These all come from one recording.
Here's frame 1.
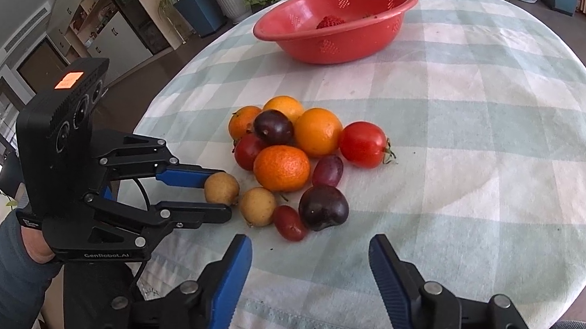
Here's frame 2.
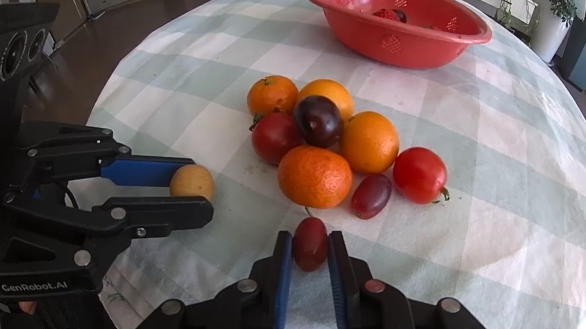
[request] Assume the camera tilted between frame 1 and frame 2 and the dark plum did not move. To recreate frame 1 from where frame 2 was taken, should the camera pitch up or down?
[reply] up
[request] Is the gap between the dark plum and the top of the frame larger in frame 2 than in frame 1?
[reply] no
